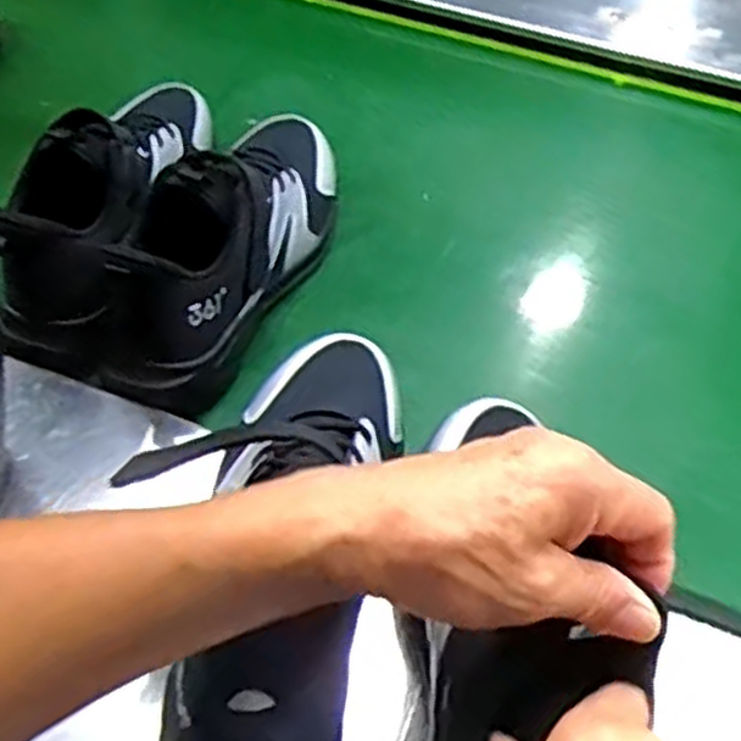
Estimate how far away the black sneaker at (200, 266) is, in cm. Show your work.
Edge pixels: (310, 120), (111, 391)
Actual size parallel to the image plane ~ 23.7 cm
Size in pixels = sqrt((310 - 111)**2 + (391 - 120)**2) = 336 px
Focal length ~ 920 px
Depth = focal length * actual size / size in pixels = 920 * 23.7 / 336 = 64.9 cm
